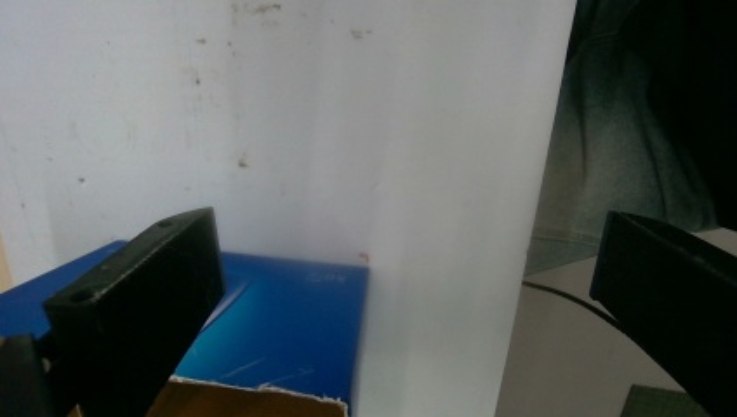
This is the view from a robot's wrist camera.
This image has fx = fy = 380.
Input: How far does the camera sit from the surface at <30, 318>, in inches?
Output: Roughly 9.1 in
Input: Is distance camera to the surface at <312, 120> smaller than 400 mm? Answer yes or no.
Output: Yes
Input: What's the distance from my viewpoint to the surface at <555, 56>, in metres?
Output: Roughly 0.290 m
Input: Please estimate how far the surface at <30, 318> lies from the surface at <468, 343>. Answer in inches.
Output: Roughly 13.5 in
